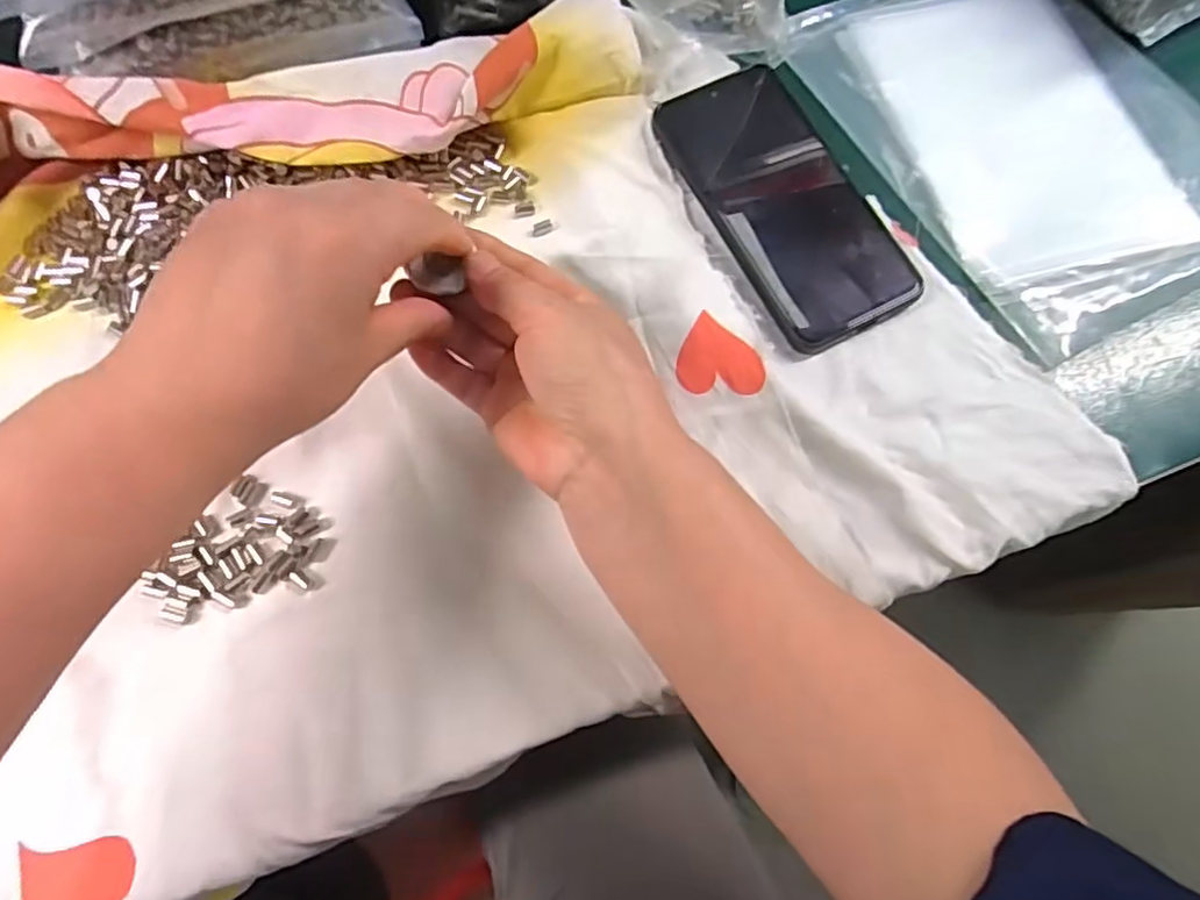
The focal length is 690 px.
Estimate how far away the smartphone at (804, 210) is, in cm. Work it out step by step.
Opposite edges: (704, 84), (868, 328)
True size parallel to the image plane: about 15.9 cm
Apparent size = sqrt((868 - 704)^2 + (328 - 84)^2) = 294 px
Distance from the camera = focal length * true size / apparent size = 690 * 15.9 / 294 = 37.3 cm
